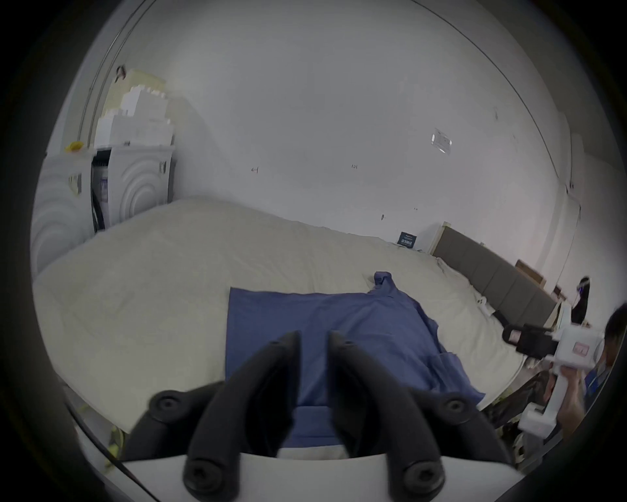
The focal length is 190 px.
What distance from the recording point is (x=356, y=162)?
116.3cm

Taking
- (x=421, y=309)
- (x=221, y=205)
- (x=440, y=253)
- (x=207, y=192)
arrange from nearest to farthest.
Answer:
(x=421, y=309)
(x=221, y=205)
(x=207, y=192)
(x=440, y=253)

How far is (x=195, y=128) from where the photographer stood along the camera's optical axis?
3.050 feet

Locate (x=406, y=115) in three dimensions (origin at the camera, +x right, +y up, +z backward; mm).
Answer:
(690, 1016, -1022)

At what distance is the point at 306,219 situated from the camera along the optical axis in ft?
4.247

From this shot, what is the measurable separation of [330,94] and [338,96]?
49mm

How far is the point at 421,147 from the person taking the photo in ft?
3.732

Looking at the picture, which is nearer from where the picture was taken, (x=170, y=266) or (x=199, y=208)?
(x=170, y=266)

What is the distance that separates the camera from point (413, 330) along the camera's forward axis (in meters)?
0.483

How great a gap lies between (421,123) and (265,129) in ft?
3.811

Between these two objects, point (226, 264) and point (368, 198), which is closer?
point (226, 264)

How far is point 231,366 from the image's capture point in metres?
0.264

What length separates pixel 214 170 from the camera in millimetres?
1078

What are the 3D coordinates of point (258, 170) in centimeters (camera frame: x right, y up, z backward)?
(-36.5, 54.0, -111.9)

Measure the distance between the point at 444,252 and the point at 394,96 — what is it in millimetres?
1279

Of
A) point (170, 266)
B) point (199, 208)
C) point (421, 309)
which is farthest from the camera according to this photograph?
point (199, 208)

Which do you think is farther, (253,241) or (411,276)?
(411,276)

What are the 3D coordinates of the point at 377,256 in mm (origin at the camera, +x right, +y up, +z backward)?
(360, -25, -1002)

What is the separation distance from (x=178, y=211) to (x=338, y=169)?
100.5 cm

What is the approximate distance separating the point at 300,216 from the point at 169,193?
1.041 m

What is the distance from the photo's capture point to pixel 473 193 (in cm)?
132.0

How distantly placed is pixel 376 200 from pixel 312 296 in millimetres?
1040

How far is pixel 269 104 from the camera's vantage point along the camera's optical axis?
0.936m
